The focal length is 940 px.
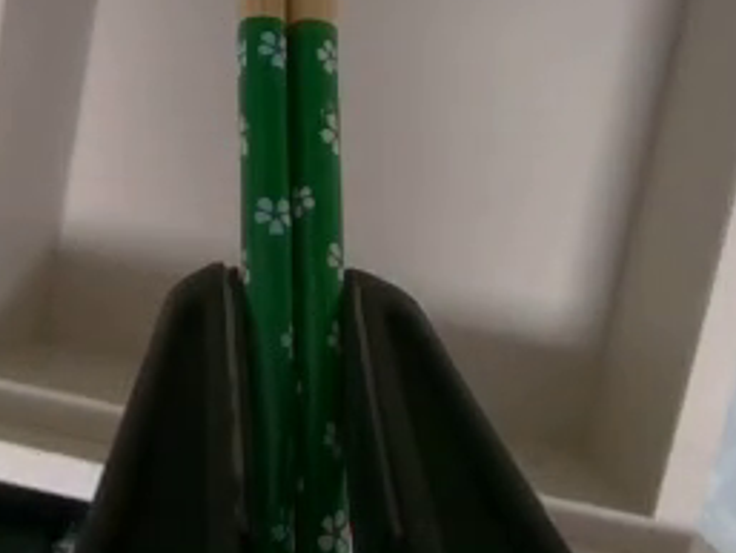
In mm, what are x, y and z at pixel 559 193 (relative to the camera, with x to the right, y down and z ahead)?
(99, -43, 523)

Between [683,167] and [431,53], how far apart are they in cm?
14.1

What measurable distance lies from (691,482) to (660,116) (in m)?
0.198

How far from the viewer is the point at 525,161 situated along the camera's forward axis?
52.1cm

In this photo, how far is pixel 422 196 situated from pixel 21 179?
8.45 inches

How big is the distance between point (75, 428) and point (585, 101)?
0.307 metres

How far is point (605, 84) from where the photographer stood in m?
0.512

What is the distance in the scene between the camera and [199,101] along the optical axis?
0.526 meters

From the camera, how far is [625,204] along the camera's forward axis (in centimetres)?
52.0

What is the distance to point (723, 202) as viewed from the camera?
40.4cm

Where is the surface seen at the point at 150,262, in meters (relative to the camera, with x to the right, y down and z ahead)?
(-0.129, -0.008, 0.543)

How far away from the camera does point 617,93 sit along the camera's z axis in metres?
0.512

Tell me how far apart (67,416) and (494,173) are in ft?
0.856

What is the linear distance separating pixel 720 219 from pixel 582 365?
15.4 cm

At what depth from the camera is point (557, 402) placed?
0.541 meters

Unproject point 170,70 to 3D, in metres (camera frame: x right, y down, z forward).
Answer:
(-0.112, -0.116, 0.523)

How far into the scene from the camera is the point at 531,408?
54.3 cm

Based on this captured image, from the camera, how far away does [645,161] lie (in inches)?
20.25
